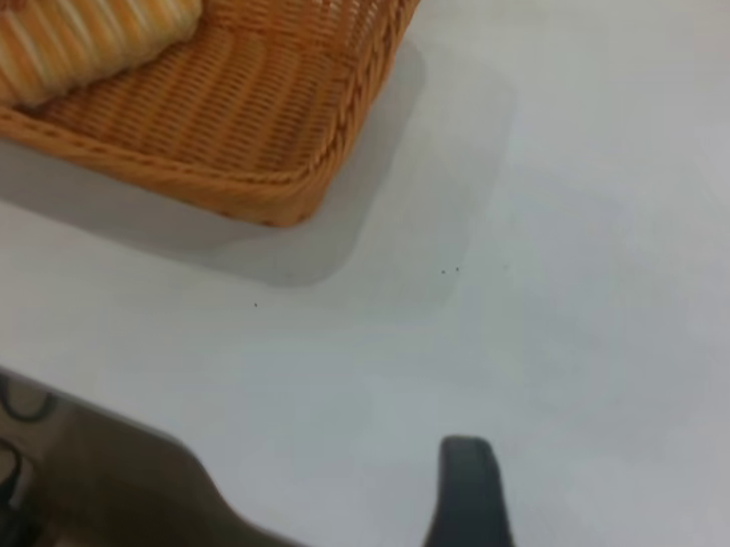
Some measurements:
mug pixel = not visible
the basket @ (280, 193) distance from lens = 377 millimeters
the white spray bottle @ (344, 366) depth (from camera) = no white spray bottle in this image
